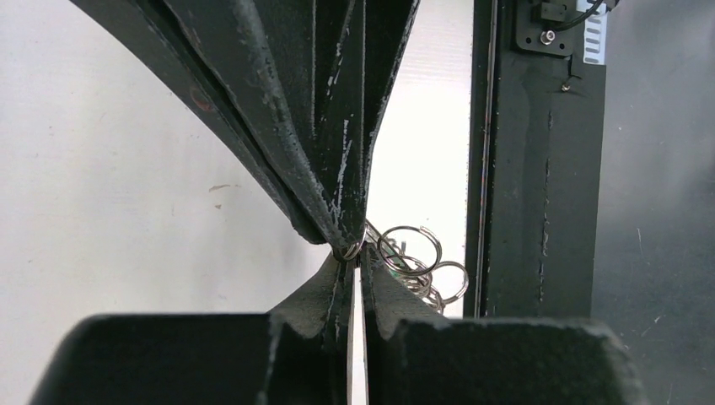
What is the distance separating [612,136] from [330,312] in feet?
1.432

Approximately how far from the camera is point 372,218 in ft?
1.119

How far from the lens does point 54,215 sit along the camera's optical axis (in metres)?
0.287

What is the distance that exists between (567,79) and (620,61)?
0.074 m

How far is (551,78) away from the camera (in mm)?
379

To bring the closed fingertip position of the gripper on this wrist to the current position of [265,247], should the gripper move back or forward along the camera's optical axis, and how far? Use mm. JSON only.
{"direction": "forward", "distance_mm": 173}

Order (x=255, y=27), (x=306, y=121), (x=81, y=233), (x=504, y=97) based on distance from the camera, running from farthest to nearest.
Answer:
(x=504, y=97), (x=81, y=233), (x=306, y=121), (x=255, y=27)

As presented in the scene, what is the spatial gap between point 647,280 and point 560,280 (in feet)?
0.392

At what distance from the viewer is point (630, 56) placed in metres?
0.400

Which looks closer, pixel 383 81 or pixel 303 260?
pixel 383 81

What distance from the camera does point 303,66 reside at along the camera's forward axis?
79 millimetres

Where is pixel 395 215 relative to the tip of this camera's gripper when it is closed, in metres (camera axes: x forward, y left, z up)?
(0.196, -0.032, 0.009)

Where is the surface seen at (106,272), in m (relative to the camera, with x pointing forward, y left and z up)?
(0.295, 0.208, -0.055)

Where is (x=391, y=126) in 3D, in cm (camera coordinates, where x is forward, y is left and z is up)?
(34.3, -2.7, 7.3)

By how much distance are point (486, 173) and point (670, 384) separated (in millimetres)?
342

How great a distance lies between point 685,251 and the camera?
16.75 inches

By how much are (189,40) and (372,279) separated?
70mm

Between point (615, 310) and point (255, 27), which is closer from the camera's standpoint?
point (255, 27)

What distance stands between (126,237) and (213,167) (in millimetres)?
90

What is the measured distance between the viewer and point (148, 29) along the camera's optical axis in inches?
2.65

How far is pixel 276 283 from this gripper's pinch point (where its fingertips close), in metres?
0.198

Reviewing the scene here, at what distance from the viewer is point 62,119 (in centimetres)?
28.6

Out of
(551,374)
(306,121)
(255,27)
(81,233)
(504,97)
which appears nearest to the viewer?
(551,374)

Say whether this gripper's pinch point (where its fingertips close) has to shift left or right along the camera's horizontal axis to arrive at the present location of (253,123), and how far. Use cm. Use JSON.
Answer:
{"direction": "left", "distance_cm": 2.1}

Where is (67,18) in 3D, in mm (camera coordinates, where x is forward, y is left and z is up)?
(285, 232, 147)

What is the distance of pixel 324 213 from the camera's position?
98 millimetres

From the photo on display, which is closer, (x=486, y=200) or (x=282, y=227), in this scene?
(x=282, y=227)
